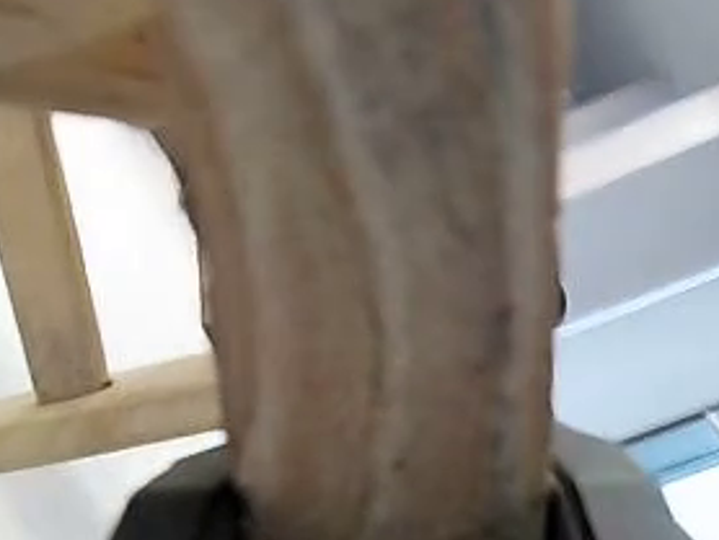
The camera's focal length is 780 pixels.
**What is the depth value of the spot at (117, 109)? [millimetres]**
~81 mm

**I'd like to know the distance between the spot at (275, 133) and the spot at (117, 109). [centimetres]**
~2.4 cm

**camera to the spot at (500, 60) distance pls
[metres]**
~0.065 m

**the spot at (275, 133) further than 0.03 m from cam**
yes

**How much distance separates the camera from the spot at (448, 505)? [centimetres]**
~6.6 cm

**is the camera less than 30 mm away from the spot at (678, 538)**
no

